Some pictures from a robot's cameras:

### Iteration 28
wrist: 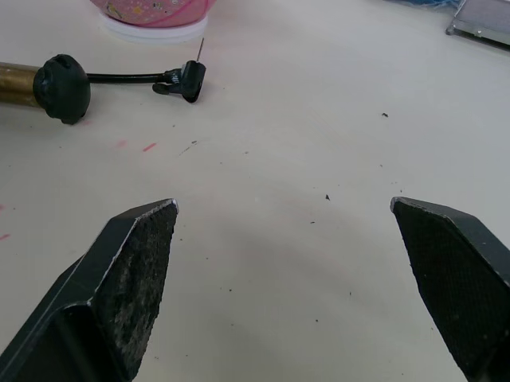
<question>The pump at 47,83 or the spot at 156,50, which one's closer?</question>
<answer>pump at 47,83</answer>

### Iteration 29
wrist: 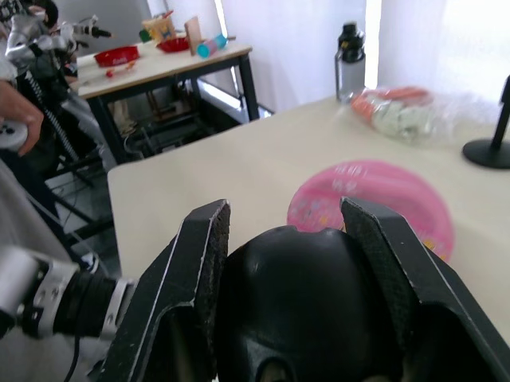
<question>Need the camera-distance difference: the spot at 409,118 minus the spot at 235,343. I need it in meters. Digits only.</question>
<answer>0.559</answer>
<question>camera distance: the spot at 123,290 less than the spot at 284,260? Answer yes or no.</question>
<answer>No</answer>

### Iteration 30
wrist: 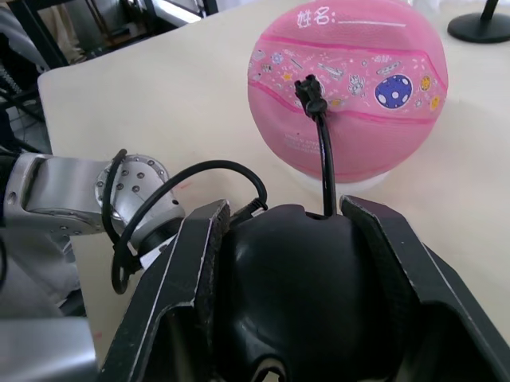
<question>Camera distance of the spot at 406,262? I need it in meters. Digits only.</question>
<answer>0.062</answer>
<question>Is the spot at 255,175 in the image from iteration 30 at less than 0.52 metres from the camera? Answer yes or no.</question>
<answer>Yes</answer>
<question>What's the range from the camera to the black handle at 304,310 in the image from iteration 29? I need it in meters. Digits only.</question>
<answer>0.063</answer>
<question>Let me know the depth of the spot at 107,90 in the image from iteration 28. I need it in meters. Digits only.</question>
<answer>0.247</answer>
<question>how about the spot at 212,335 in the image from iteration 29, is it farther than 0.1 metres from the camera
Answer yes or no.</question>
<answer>No</answer>
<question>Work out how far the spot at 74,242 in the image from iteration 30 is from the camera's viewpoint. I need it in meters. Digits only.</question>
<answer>0.322</answer>
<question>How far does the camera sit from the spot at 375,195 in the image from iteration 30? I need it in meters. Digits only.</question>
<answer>0.299</answer>
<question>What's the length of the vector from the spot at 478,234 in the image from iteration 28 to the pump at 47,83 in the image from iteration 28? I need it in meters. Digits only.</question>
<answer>0.237</answer>
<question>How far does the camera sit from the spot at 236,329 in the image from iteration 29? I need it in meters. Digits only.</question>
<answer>0.065</answer>
